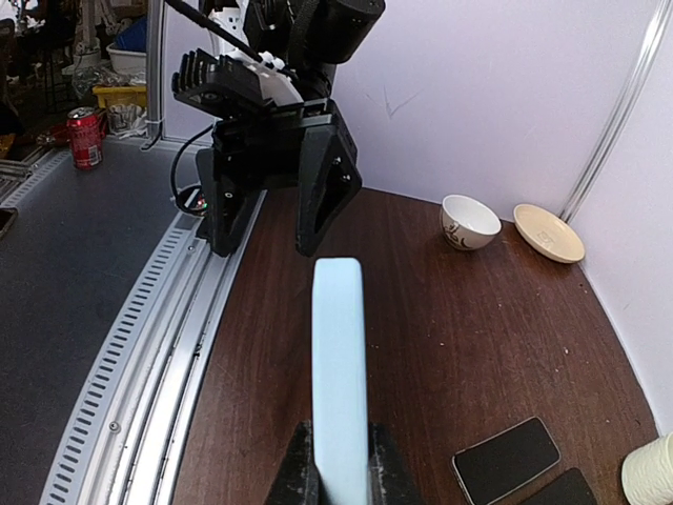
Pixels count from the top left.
In the real scene, the point at (136, 401) and the point at (287, 396) are separated by 16.4 centimetres, point to point.
For the point at (81, 39) versus the point at (86, 116), closer to the camera is the point at (86, 116).
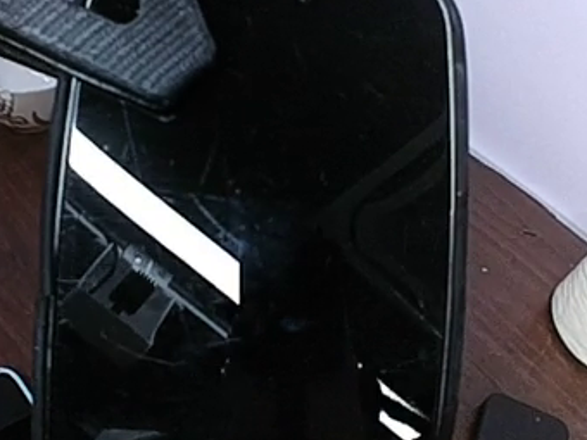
In the real scene, the point at (572, 432) and the point at (88, 237) are separated by 40.5 centimetres, point to point.
For the point at (491, 237) versus the point at (216, 416), closer to the camera is the point at (216, 416).
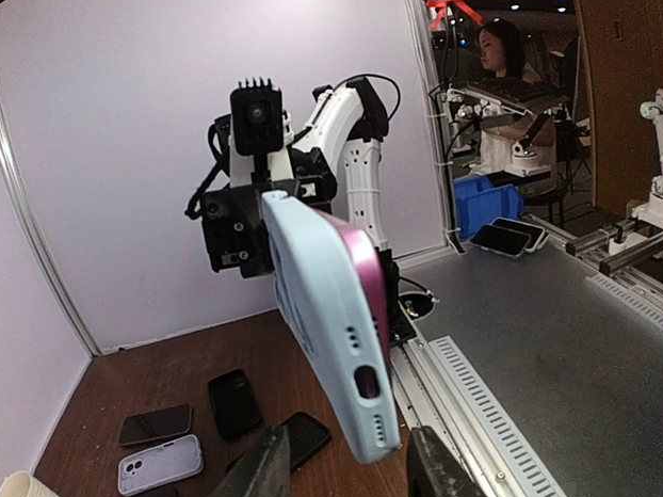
In the real scene, the point at (586, 193) and the point at (192, 438) are separated by 364.9 centimetres, point to point.
For the point at (438, 455) versus the point at (84, 436), closer to the camera is the point at (438, 455).
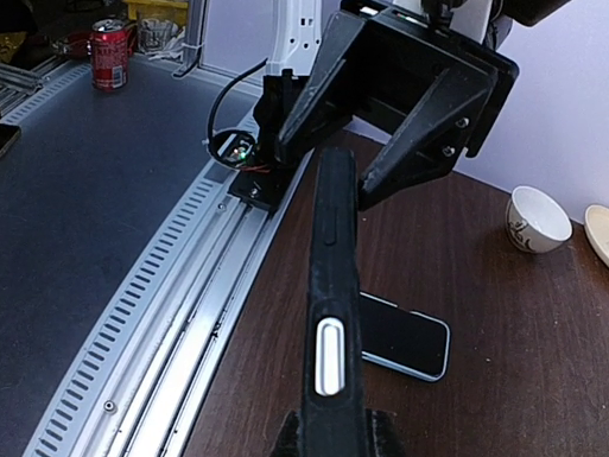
In the real scene, the point at (17, 356) and the point at (395, 37) are separated by 41.1 centimetres, point to point.
For the point at (375, 260) versus the point at (17, 356), closer to the camera is the point at (17, 356).
